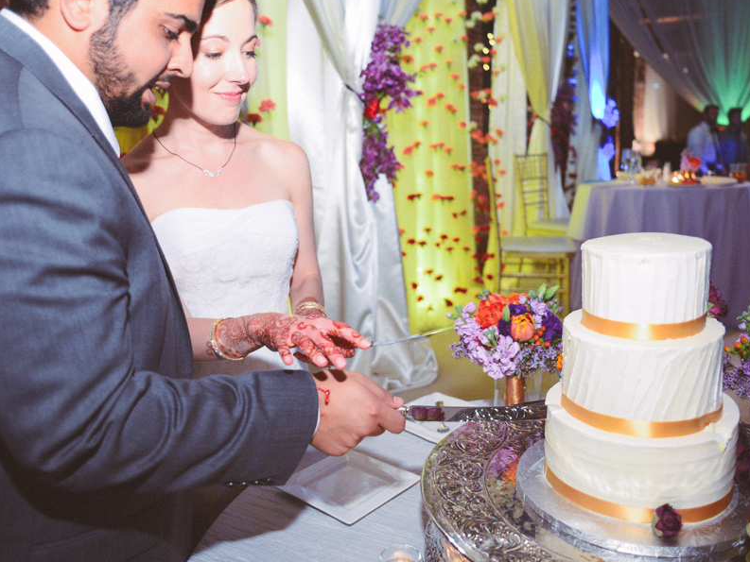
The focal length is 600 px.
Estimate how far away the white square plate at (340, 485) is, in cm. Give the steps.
Endpoints: (279, 487), (419, 477)
Actual span ~ 31.7 cm
Span in the image = sqrt((419 - 279)**2 + (487 - 477)**2) = 140 px
Depth = focal length * actual span / span in the image = 600 * 31.7 / 140 = 135.9 cm
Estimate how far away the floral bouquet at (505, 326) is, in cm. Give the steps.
Endpoints: (453, 328), (562, 328)
Actual span ~ 27.3 cm
Span in the image = 562 - 453 = 109 px
Depth = focal length * actual span / span in the image = 600 * 27.3 / 109 = 150.3 cm
